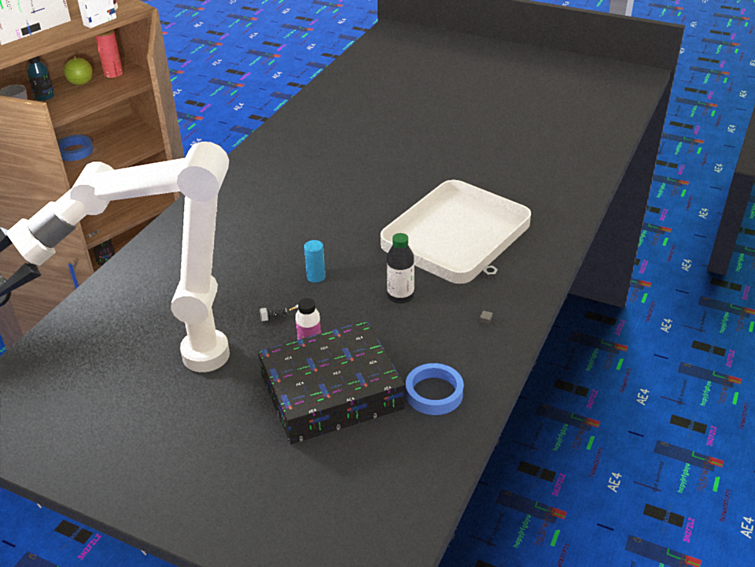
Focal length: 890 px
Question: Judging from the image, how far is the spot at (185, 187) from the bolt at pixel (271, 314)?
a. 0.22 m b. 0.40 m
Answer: b.

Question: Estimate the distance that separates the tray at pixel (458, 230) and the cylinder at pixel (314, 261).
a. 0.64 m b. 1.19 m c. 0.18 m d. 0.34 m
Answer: d.

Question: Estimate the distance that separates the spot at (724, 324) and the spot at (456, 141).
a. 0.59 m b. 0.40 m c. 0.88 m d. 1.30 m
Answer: d.

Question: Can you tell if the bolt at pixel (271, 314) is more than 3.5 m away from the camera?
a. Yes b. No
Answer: b.

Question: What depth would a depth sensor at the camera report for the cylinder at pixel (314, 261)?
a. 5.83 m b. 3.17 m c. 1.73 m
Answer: c.

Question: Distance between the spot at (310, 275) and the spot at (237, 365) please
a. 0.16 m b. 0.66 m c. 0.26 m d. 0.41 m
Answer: c.

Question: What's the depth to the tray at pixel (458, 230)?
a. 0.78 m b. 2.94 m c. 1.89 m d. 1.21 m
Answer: c.

